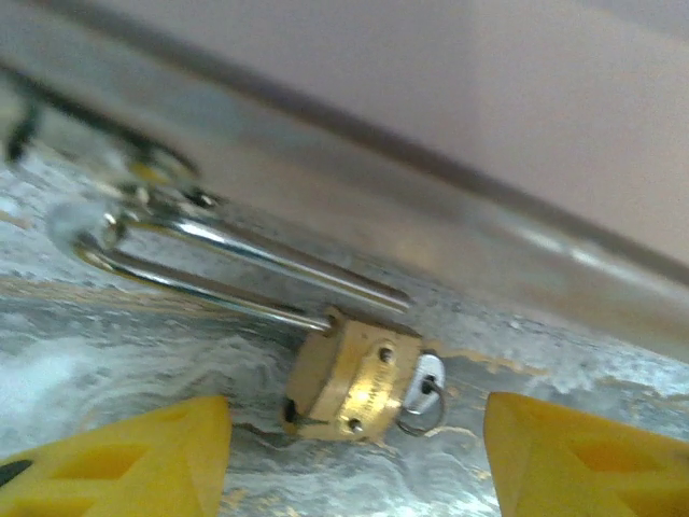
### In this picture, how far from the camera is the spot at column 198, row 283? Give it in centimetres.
10.3 cm

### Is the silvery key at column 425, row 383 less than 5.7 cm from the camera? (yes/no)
no

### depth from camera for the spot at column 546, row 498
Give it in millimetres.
63 mm

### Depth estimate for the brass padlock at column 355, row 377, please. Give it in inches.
3.9 in

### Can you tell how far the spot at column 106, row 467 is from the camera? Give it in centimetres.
7.2 cm

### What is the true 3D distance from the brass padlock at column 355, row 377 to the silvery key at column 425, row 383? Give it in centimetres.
2.5 cm

